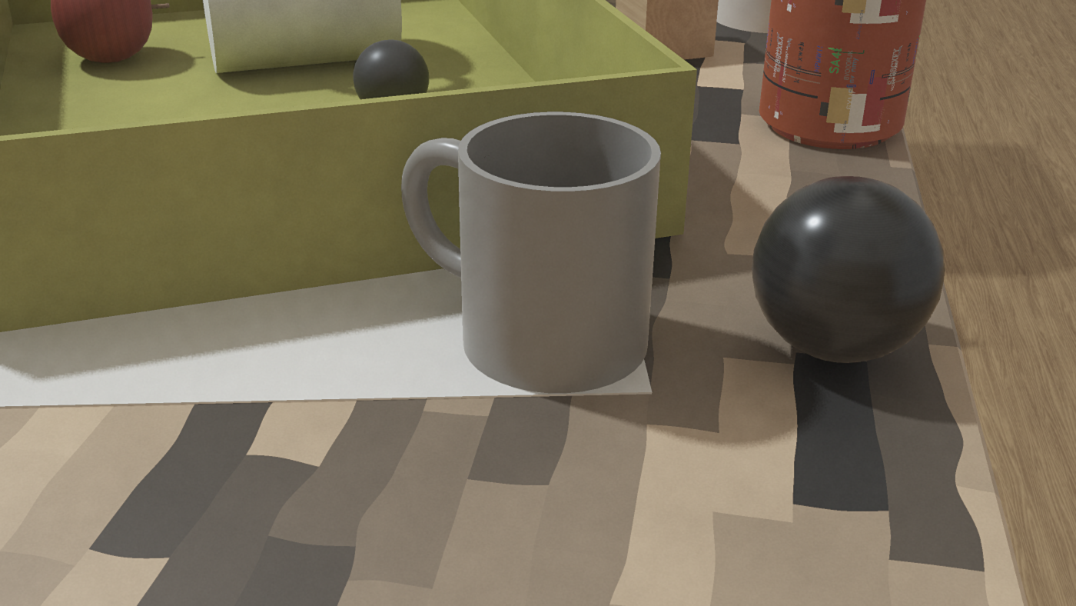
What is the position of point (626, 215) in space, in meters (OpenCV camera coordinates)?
(0.029, -0.028, 0.383)

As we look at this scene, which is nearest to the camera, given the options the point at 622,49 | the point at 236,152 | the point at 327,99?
the point at 236,152

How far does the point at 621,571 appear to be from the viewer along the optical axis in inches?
13.15

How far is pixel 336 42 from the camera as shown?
0.669m

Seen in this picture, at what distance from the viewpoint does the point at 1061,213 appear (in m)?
2.273

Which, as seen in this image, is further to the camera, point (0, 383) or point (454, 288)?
point (454, 288)

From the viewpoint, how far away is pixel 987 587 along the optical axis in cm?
33.0

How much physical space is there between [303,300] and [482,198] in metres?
0.113

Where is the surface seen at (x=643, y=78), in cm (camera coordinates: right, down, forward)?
(4.3, -9.1, 47.2)

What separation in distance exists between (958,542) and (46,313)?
33.0cm

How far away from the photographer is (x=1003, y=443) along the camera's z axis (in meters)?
1.633

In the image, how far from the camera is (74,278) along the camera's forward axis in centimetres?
43.9

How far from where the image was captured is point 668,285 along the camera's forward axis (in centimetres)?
47.8

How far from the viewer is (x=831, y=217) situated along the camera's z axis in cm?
39.4

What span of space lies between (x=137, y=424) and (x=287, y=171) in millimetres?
112

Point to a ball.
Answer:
[390,71]

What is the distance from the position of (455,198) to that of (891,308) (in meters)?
0.177

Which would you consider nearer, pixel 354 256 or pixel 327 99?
pixel 354 256
